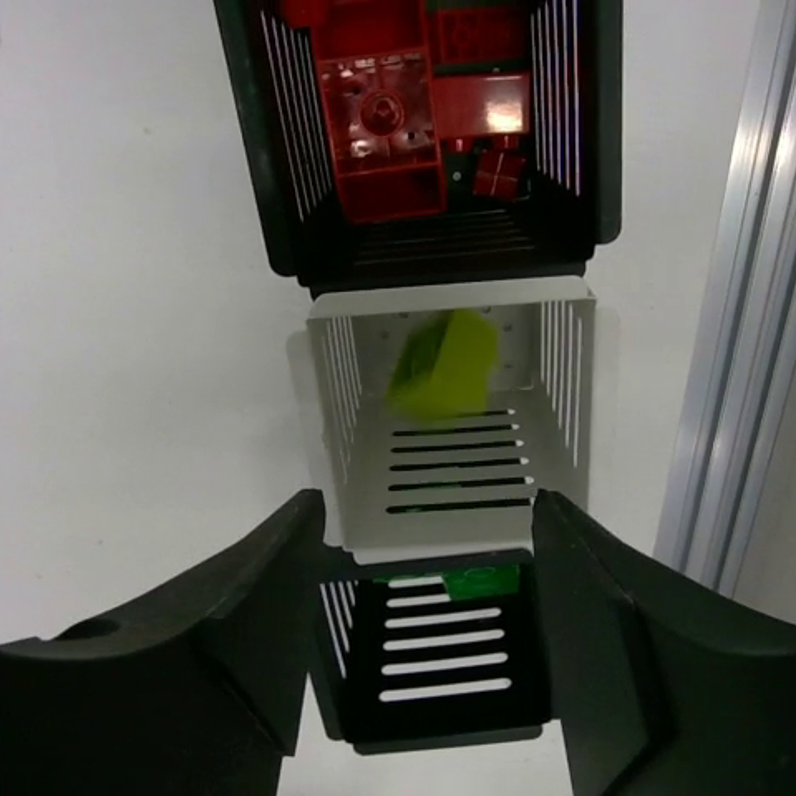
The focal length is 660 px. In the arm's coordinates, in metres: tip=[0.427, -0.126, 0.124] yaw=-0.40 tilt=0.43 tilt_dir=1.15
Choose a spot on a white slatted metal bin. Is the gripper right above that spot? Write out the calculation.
White slatted metal bin: at (332, 431)
Where the gripper would land: (426, 325)
Error right in the picture ≈ -0.027 m
Error up in the picture ≈ -0.005 m
Picture right, in the arm's axes = (cos(yaw), sin(yaw)) = (cos(-0.40), sin(-0.40)) = (0.921, -0.389)
Picture up, in the arm's axes = (-sin(yaw), cos(yaw)) = (0.389, 0.921)
Move = error right × picture right + error up × picture up = -0.027 × (0.921, -0.389) + (-0.005) × (0.389, 0.921) = (-0.027, 0.006) m
Target = tip + move = (0.427, -0.126) + (-0.027, 0.006) = (0.400, -0.120) m
Distance to move = √((-0.027)² + 0.006²) = 0.028 m
Lined up (within 0.02 m)? 0.028 ≥ 0.02, so no
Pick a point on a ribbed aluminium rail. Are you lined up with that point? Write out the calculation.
Ribbed aluminium rail: at (743, 299)
Where the gripper would land: (426, 325)
Error right in the picture ≈ 0.145 m
Error up in the picture ≈ 0.004 m
Picture right, in the arm's axes = (cos(yaw), sin(yaw)) = (cos(-0.40), sin(-0.40)) = (0.921, -0.389)
Picture up, in the arm's axes = (-sin(yaw), cos(yaw)) = (0.389, 0.921)
Move = error right × picture right + error up × picture up = 0.145 × (0.921, -0.389) + 0.004 × (0.389, 0.921) = (0.135, -0.053) m
Target = tip + move = (0.427, -0.126) + (0.135, -0.053) = (0.562, -0.179) m
Distance to move = √(0.135² + (-0.053)²) = 0.145 m
Lined up (within 0.02 m)? 0.145 ≥ 0.02, so no
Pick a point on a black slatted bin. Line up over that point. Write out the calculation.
Black slatted bin: at (254, 166)
Where the gripper would land: (426, 325)
Error right in the picture ≈ -0.039 m
Error up in the picture ≈ 0.069 m
Picture right, in the arm's axes = (cos(yaw), sin(yaw)) = (cos(-0.40), sin(-0.40)) = (0.921, -0.389)
Picture up, in the arm's axes = (-sin(yaw), cos(yaw)) = (0.389, 0.921)
Move = error right × picture right + error up × picture up = -0.039 × (0.921, -0.389) + 0.069 × (0.389, 0.921) = (-0.009, 0.079) m
Target = tip + move = (0.427, -0.126) + (-0.009, 0.079) = (0.418, -0.047) m
Distance to move = √((-0.009)² + 0.079²) = 0.080 m
Already lined up (within 0.02 m)? 0.080 ≥ 0.02, so no
